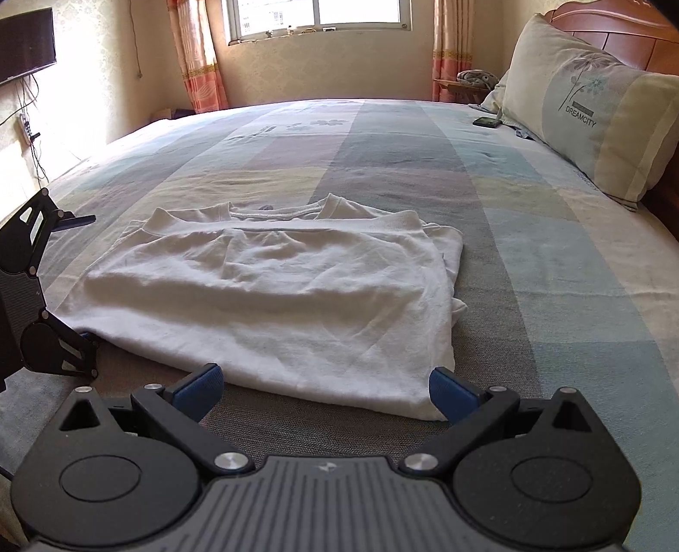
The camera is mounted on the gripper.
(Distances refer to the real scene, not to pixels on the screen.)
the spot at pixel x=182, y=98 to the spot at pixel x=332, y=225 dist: 2.66 meters.
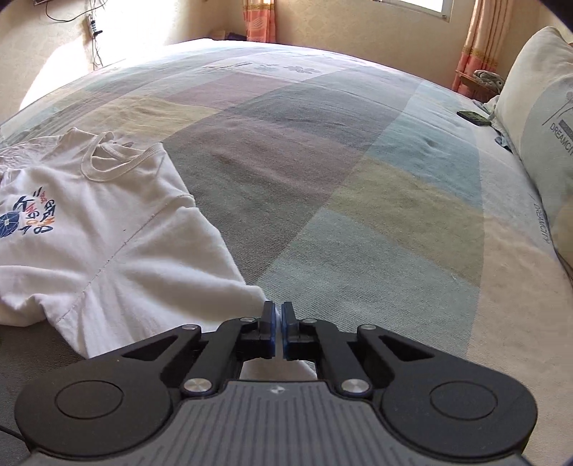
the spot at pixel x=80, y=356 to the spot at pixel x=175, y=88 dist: 0.57 meters.
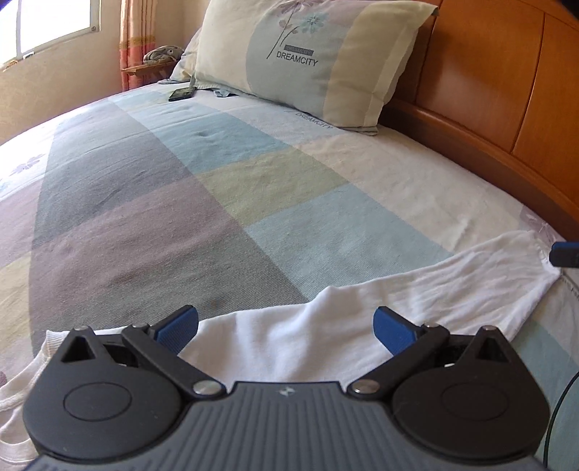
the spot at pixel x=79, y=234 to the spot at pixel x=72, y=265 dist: 0.05 meters.
